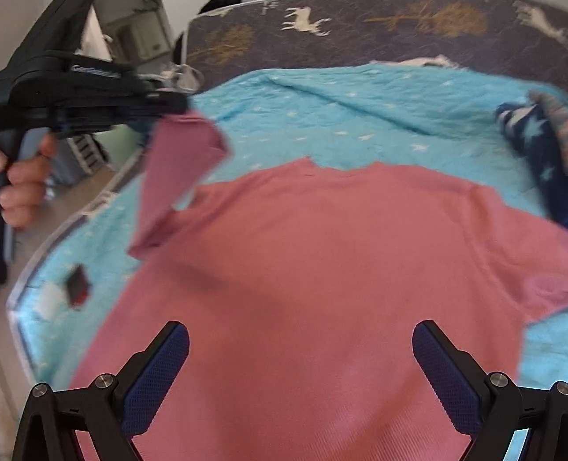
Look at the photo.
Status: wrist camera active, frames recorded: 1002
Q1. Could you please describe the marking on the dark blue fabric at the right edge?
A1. The dark blue fabric has light-coloured stars on it.

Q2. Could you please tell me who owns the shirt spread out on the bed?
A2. I can't tell who owns the shirt from the photo.

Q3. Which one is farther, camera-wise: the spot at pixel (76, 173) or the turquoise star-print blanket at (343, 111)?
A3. The spot at pixel (76, 173).

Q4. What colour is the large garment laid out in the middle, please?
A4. The garment is a dusty pink or coral colour.

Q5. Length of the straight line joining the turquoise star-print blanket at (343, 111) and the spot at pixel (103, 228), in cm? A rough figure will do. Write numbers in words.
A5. Seventy-three centimetres.

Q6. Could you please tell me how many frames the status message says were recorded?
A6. 1002 frames

